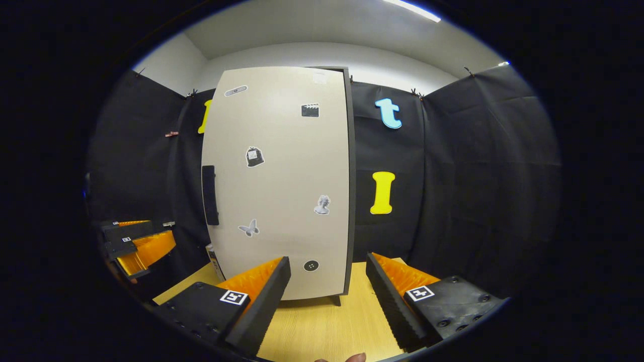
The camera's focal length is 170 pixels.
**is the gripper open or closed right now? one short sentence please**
the gripper is open.

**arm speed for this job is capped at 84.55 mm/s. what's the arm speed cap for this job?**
84.55 mm/s

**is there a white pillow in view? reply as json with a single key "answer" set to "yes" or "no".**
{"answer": "no"}

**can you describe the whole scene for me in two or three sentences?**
a cabinet with a pale front covered in black, white and grey stickers stands on a light wooden surface. black fabric hangs around it with a blue letter t and yellow letter shapes on it. black and orange gripper parts with square markers show at the bottom, and there's a similar black and orange shape at the left.

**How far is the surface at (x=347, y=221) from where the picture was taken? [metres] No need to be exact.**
approx. 0.39 meters

